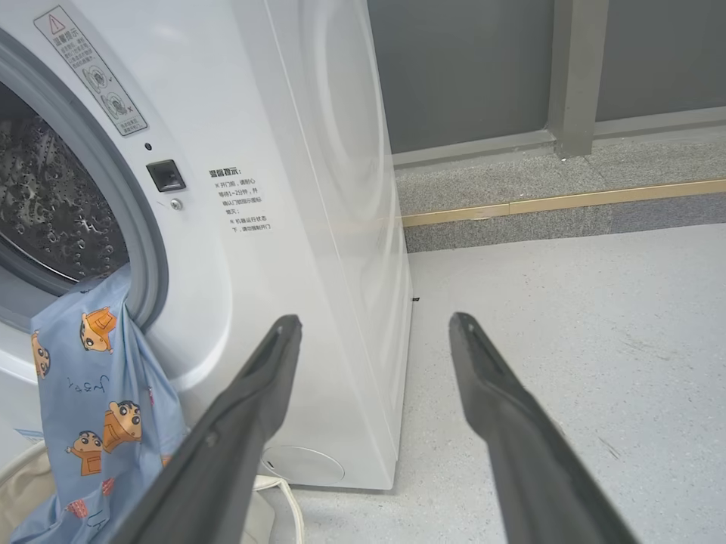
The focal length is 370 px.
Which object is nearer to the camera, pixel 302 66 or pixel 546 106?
pixel 302 66

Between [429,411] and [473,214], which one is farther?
[473,214]

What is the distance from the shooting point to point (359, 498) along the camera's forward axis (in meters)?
0.527

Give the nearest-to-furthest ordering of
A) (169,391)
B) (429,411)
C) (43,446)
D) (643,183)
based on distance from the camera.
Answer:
(169,391), (43,446), (429,411), (643,183)

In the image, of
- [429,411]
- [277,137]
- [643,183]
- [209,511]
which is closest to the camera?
[209,511]

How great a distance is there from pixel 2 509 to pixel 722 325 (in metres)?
1.106

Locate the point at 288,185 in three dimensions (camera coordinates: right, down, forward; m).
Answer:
(-0.051, -0.059, 0.255)

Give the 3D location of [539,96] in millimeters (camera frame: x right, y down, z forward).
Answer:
(498, -498, 1033)

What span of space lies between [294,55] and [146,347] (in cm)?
31.3

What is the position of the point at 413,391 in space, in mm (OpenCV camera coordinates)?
(87, 210, 655)

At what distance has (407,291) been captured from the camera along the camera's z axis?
773 millimetres

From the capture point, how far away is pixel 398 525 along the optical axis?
0.490 meters

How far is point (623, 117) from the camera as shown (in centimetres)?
101.3

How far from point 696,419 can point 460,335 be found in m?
0.648

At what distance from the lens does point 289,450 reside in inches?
18.37

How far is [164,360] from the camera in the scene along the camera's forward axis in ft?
1.406

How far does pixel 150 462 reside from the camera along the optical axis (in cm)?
37.9

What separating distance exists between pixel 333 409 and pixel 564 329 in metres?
0.518

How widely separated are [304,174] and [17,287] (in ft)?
1.365

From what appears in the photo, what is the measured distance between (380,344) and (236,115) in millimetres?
324

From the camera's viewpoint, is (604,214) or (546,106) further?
(546,106)

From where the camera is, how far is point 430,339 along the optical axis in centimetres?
75.1

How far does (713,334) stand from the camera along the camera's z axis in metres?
0.621
